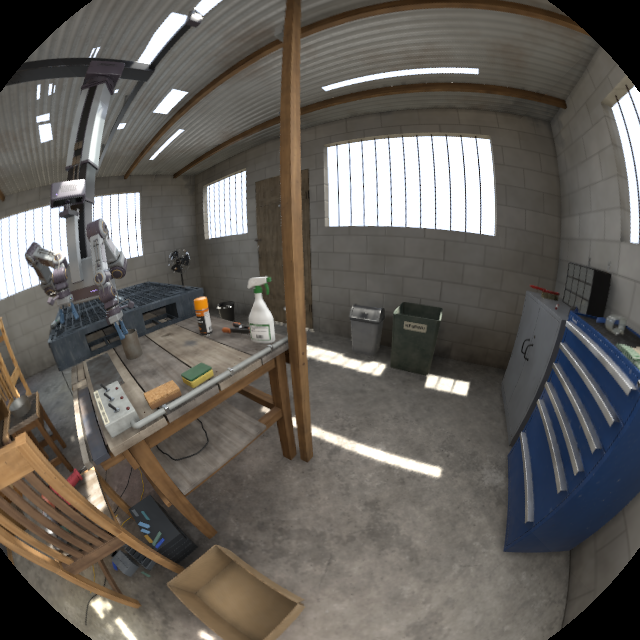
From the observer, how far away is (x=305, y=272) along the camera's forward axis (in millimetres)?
2853

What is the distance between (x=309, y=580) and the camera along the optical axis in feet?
1.77

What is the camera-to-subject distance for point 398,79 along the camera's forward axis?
1116 mm

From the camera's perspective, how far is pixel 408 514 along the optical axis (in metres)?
0.82

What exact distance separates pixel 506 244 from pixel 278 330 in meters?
2.81

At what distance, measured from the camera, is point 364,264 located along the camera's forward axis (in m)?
2.43

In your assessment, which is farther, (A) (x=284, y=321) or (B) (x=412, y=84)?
(A) (x=284, y=321)

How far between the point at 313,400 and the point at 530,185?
271.1cm

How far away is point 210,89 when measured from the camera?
3.516 feet

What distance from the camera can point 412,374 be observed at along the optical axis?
201.9cm

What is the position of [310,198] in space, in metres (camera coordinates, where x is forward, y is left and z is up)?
(2.497, 0.110, 1.409)

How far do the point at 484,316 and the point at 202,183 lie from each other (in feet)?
15.32

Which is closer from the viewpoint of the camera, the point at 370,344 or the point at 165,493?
the point at 165,493

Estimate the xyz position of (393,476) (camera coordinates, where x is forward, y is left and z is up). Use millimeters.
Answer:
(1061, -404, -861)

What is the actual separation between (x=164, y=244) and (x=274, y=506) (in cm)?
412.9

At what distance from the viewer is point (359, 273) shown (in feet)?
8.19

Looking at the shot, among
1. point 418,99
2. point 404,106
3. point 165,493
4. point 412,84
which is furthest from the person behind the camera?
point 404,106

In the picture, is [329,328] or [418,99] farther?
[329,328]

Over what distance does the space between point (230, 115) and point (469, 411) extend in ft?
11.41

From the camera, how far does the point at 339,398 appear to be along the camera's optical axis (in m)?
1.76

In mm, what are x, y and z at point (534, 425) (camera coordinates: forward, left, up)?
(798, -1141, -561)

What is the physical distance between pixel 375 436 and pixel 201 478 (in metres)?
1.08

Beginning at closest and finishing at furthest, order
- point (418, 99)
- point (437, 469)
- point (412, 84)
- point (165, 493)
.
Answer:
point (165, 493) < point (437, 469) < point (412, 84) < point (418, 99)
